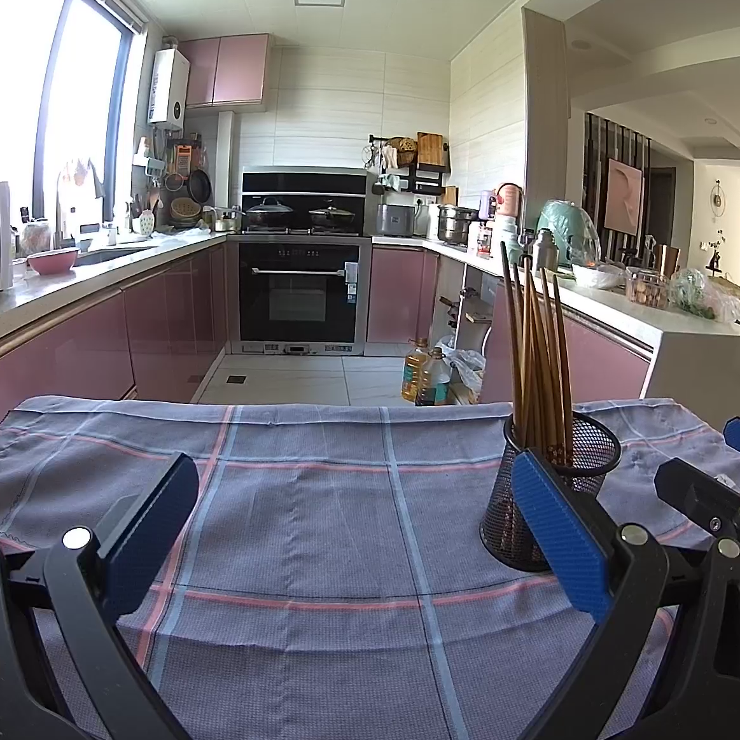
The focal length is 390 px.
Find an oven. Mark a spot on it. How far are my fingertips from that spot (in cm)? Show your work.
Where the fingertips would meet: at (353, 446), depth ≈ 13.1 cm
Oven: at (299, 292), depth ≈ 240.4 cm
Forward = object depth - fingertip depth = 240.4 - 13.1 = 227.3 cm
Right of the fingertips ≈ -33.7 cm
Down from the fingertips ≈ -35.5 cm
Total distance = √(forward² + right² + down²) = √(227.3² + (-33.7)² + (-35.5)²) = 232.5 cm
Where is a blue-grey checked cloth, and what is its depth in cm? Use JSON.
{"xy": [327, 605], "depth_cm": 20.6}
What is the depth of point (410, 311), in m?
2.508
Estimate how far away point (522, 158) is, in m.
1.647
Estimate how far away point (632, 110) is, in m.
2.380
